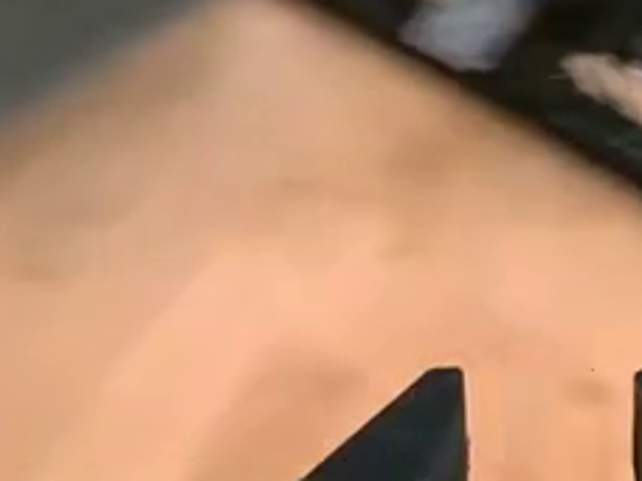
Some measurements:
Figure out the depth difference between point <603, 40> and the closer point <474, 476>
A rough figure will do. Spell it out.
Twenty centimetres
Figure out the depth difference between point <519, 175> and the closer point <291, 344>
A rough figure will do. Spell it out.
Eighteen centimetres
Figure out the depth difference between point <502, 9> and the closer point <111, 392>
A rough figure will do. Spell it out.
Twenty-seven centimetres
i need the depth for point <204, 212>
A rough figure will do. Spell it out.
Forty-nine centimetres
